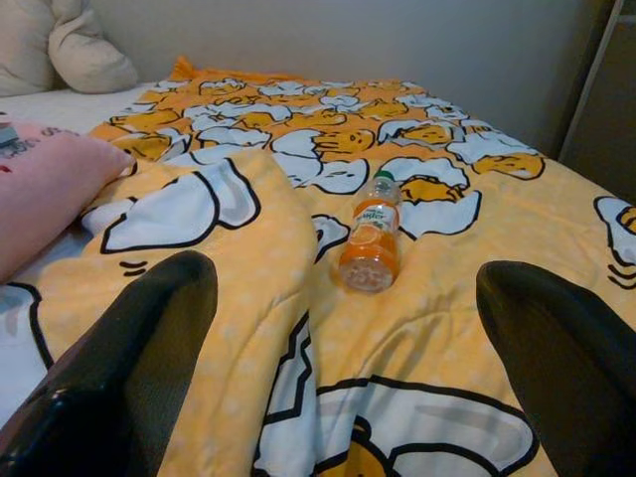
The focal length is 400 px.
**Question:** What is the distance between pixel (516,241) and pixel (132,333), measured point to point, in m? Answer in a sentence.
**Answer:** The segment joining pixel (516,241) and pixel (132,333) has a length of 0.465 meters.

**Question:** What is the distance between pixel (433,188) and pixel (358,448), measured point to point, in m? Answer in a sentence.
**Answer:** The segment joining pixel (433,188) and pixel (358,448) has a length of 0.383 meters.

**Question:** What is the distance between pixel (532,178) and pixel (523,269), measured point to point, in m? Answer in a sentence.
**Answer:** The segment joining pixel (532,178) and pixel (523,269) has a length of 0.594 meters.

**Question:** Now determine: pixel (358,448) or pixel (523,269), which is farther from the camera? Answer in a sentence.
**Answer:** Comparing how far pixel (358,448) and pixel (523,269) are from the camera, the farther is pixel (358,448).

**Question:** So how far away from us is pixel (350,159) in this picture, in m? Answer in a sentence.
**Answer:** Measured from the camera, pixel (350,159) is 0.671 meters away.

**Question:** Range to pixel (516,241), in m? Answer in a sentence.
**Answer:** Looking through the camera, pixel (516,241) is about 0.454 meters away.

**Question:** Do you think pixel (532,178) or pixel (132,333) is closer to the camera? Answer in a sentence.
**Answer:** Depth-wise, of pixel (532,178) and pixel (132,333), the nearer is pixel (132,333).

